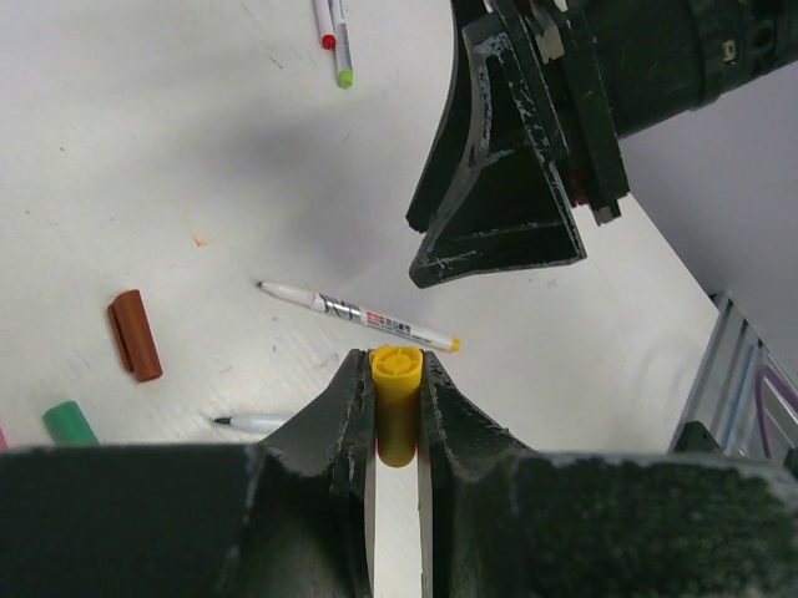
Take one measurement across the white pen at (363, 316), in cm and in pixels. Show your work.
Actual span ≈ 13.0 cm
Edge pixels: (257, 283), (459, 346)
Span in pixels = √((459 − 257)² + (346 − 283)²) = 212 px
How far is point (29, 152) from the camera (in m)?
0.229
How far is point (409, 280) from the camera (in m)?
0.319
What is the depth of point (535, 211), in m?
0.196
